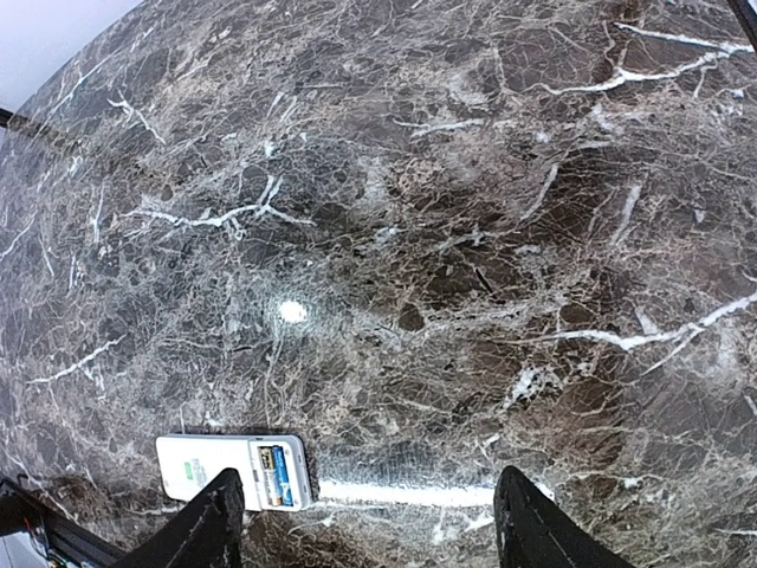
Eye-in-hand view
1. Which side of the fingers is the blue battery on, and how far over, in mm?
58 mm to the left.
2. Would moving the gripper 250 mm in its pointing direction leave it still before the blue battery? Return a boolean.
False
